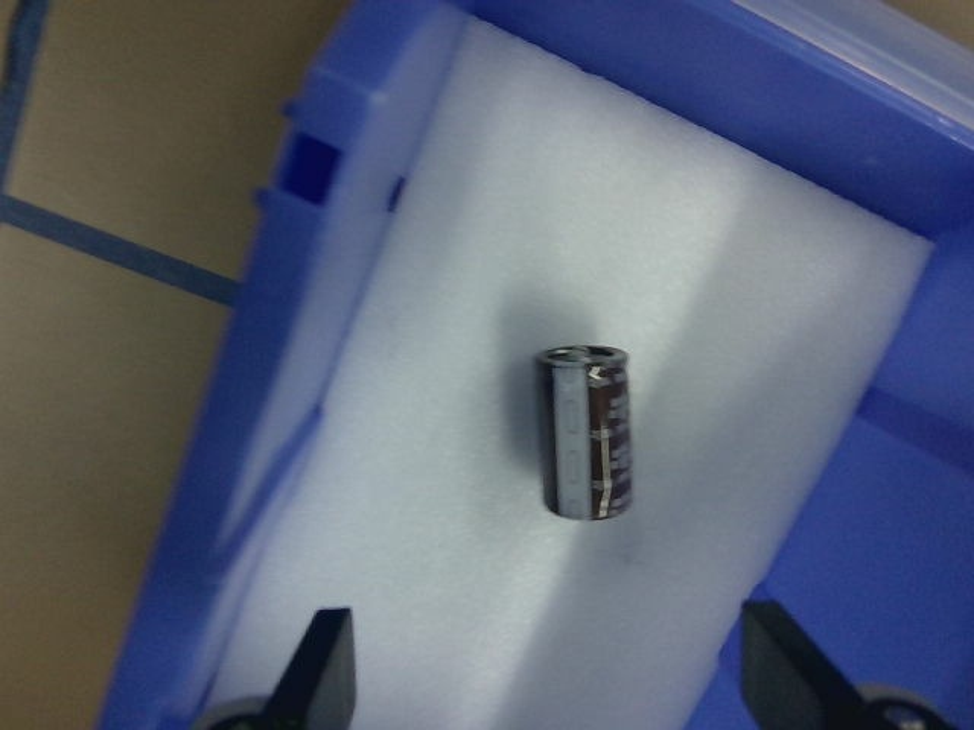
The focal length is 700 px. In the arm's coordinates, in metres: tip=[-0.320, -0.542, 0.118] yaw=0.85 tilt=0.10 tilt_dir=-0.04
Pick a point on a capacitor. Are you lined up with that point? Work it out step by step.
Capacitor: at (583, 380)
Spot straight below the gripper: (505, 472)
Error right in the image ≈ 0.024 m
Error up in the image ≈ 0.041 m
Image right, in the arm's axes = (cos(yaw), sin(yaw)) = (cos(0.85), sin(0.85)) = (0.660, 0.751)
Image up, in the arm's axes = (-sin(yaw), cos(yaw)) = (-0.751, 0.660)
Move = error right · image right + error up · image up = 0.024 · (0.660, 0.751) + 0.041 · (-0.751, 0.660) = (-0.015, 0.045) m
Goal = tip + move = (-0.320, -0.542) + (-0.015, 0.045) = (-0.335, -0.497) m
Length of the move = √((-0.015)² + 0.045²) = 0.047 m
Lined up (within 0.02 m)? 0.047 ≥ 0.02, so no
